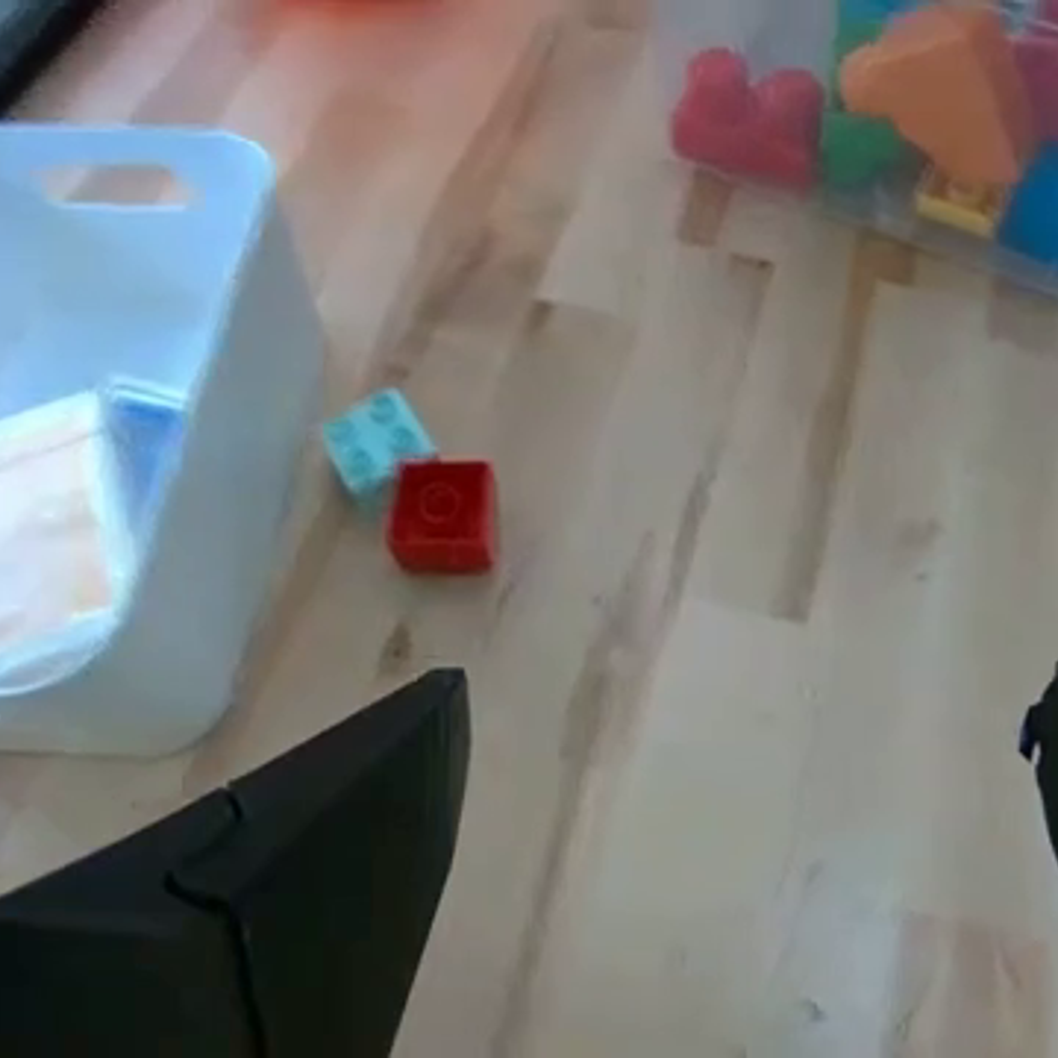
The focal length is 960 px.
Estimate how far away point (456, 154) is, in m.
0.42
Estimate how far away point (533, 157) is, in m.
0.42
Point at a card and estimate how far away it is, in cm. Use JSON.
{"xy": [7, 545], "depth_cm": 28.3}
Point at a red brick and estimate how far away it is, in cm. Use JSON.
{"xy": [442, 515], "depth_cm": 31.7}
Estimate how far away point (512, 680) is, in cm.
30.7
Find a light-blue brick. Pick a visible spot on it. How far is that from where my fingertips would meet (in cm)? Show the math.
Where the fingertips would meet: at (748, 704), depth: about 11.0 cm
Light-blue brick: at (374, 442), depth: about 32.7 cm
Forward = object depth - fingertip depth = 32.7 - 11.0 = 21.7 cm
Right of the fingertips: about -10.8 cm
Down from the fingertips: about -5.2 cm
Straight-line distance = sqrt(forward^2 + right^2 + down^2) = sqrt(21.7^2 + (-10.8)^2 + (-5.2)^2) = 24.8 cm
